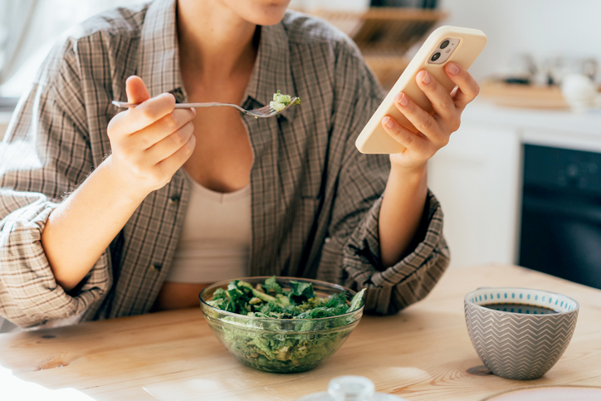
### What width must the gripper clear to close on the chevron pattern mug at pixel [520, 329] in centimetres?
9.8 cm

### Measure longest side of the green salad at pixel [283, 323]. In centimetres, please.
13.4 cm

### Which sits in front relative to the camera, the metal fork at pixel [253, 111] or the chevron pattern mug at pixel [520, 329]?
the chevron pattern mug

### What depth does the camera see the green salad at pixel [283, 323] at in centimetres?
81.4 cm

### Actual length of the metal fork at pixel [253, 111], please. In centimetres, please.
20.0 cm

